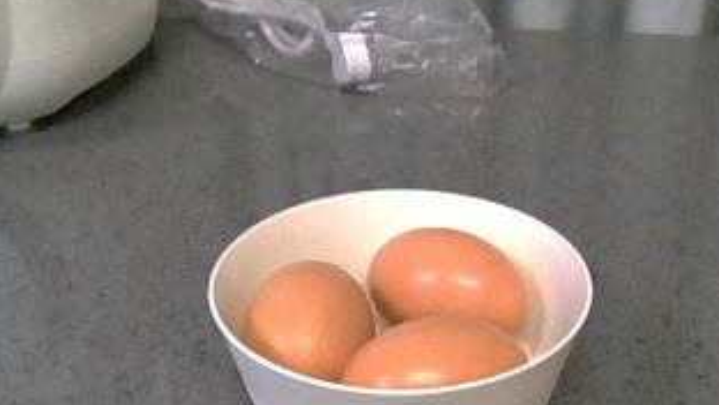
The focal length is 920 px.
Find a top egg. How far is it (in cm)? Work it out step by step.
Location: (429, 272)
Endpoints: (370, 271), (524, 284)
Span in pixels = √((524 - 370)² + (284 - 271)²) = 155 px
Actual span ≈ 5.3 cm
Distance = focal length · actual span / span in pixels = 920 · 5.3 / 155 = 31.5 cm
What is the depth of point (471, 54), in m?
0.567
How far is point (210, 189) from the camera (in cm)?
44.6
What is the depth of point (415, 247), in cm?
31.2
